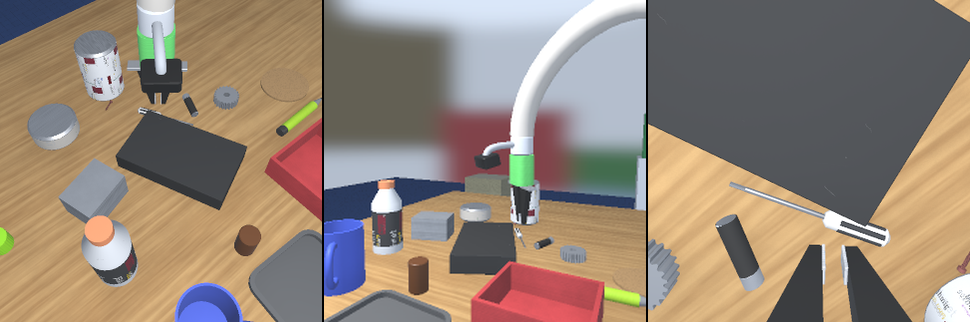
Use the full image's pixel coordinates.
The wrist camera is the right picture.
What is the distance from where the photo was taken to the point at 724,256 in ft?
0.616

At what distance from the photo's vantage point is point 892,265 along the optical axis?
0.189 metres

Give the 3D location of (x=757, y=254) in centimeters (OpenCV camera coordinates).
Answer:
(-3.5, 6.4, 18.7)

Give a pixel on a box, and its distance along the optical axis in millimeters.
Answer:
(757, 42), 121 millimeters

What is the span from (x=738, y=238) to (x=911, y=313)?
0.139 meters

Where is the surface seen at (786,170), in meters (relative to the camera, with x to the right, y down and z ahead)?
(-0.011, 0.005, 0.137)

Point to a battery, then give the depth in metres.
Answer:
[740,252], 0.171 metres

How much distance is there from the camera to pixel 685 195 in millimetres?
176

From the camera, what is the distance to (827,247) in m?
0.185

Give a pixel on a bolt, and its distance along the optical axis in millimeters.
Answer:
[967,258], 182 millimeters

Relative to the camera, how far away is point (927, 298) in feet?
0.641

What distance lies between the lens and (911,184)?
0.173 m

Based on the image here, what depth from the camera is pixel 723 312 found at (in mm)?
200

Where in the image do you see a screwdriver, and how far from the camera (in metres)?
(832, 220), 0.166 metres

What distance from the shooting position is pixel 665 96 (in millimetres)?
128
